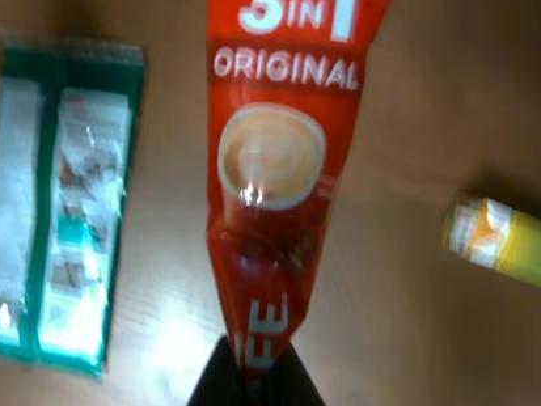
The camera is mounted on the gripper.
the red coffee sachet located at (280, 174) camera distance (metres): 0.072
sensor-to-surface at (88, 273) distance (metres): 0.382
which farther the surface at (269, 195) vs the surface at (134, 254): surface at (134, 254)
